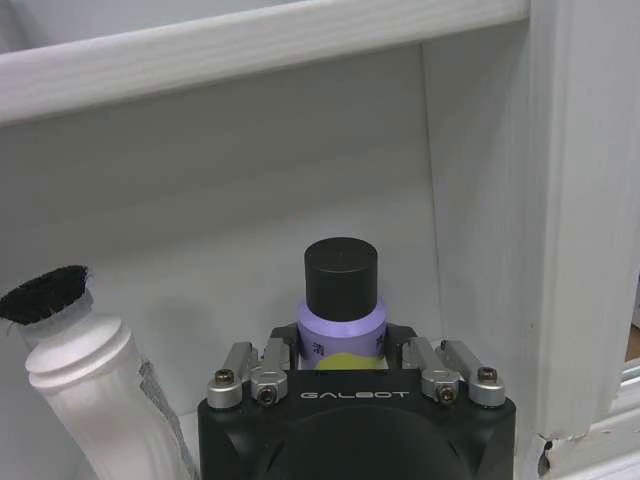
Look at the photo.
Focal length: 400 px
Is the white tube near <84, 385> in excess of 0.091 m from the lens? yes
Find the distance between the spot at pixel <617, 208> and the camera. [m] about 0.157 m
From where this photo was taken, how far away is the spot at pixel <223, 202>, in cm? about 23.1 cm
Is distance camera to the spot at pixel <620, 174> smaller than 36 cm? yes
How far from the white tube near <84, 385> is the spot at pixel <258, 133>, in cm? about 14.6 cm
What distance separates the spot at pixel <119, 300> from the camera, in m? about 0.240 m
